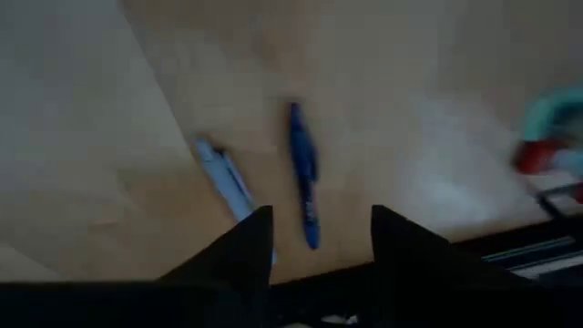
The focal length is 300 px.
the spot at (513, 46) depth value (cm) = 13
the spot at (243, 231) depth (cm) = 8
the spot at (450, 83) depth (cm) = 14
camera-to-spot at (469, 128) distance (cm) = 17
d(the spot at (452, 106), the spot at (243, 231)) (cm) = 13
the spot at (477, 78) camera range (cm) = 14
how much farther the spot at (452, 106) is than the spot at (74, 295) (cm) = 12
